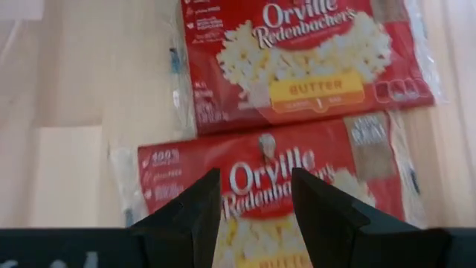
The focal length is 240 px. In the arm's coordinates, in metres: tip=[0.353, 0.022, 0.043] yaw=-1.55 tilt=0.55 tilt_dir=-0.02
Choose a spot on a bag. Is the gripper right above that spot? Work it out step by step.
Bag: at (275, 182)
Going straight down, the gripper lands at: (249, 178)
Error right in the image ≈ 0.018 m
Error up in the image ≈ -0.002 m
Image right, in the arm's axes = (cos(yaw), sin(yaw)) = (cos(-1.55), sin(-1.55)) = (0.021, -1.000)
Image up, in the arm's axes = (-sin(yaw), cos(yaw)) = (1.000, 0.021)
Move = error right × image right + error up × image up = 0.018 × (0.021, -1.000) + (-0.002) × (1.000, 0.021) = (-0.002, -0.018) m
New position = tip + move = (0.353, 0.022) + (-0.002, -0.018) = (0.351, 0.004) m
Length of the move = √((-0.002)² + (-0.018)²) = 0.018 m
Lined up (within 0.02 m)? 0.018 < 0.02, so yes
